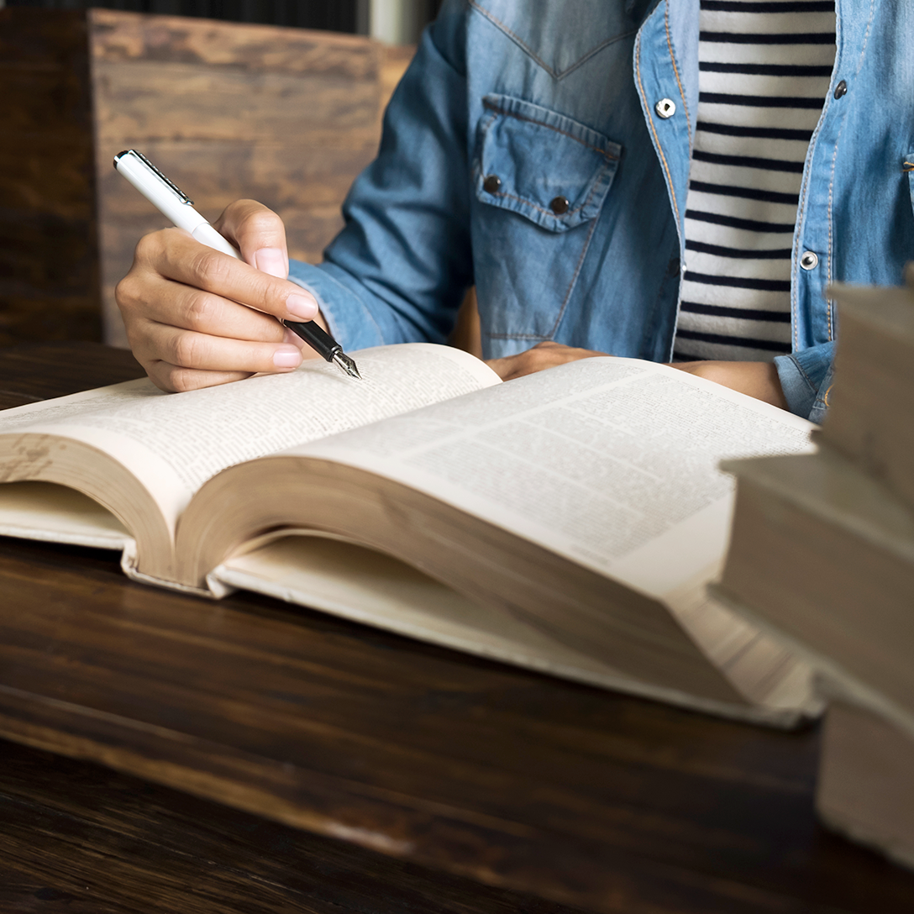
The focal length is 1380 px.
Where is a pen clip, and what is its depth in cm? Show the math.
Pixel: (155, 172)
Opposite edges: (123, 151), (193, 201)
Size in pixels = sqrt((193 - 123)**2 + (201 - 151)**2) = 86 px
True size ~ 3.5 cm
Distance from the camera = focal length * true size / size in pixels = 1380 * 3.5 / 86 = 56.2 cm
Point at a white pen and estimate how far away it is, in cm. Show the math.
Pixel: (213, 239)
Opposite edges: (118, 153), (361, 375)
Size in pixels = sqrt((361 - 118)**2 + (375 - 153)**2) = 329 px
True size ~ 13.1 cm
Distance from the camera = focal length * true size / size in pixels = 1380 * 13.1 / 329 = 54.9 cm
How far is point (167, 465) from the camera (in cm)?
42.7
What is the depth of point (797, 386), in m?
0.584
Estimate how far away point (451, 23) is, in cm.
75.4
